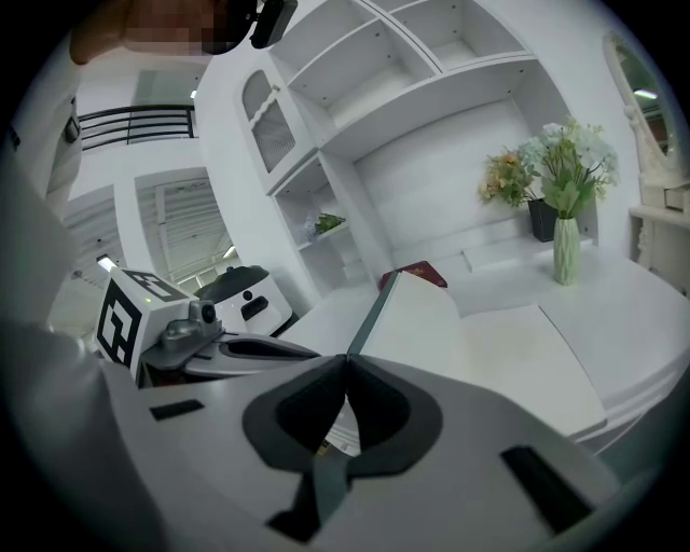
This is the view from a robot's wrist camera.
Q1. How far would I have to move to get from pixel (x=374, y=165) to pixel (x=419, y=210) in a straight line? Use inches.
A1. 10.4 in

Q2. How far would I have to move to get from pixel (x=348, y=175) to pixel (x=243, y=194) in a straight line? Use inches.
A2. 38.4 in

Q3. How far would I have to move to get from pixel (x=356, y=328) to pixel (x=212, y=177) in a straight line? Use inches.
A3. 77.2 in

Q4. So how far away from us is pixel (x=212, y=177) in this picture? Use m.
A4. 1.206 m

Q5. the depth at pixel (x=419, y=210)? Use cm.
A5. 58.6 cm

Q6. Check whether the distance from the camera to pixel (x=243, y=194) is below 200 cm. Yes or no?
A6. Yes

